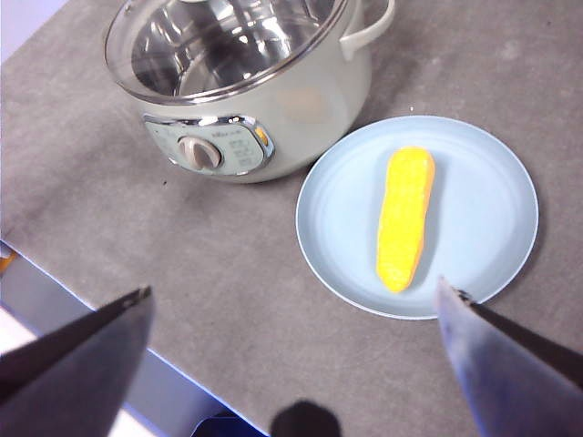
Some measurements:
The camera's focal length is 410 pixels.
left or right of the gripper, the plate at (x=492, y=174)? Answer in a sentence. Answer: The plate at (x=492, y=174) lies to the gripper's right.
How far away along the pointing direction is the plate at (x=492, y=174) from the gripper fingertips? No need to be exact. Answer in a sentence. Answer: The fingertips would draw level with the plate at (x=492, y=174) after a forward move of 24 cm.
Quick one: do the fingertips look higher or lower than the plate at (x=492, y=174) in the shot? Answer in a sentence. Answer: In the shot, the fingertips appear lower than the plate at (x=492, y=174).
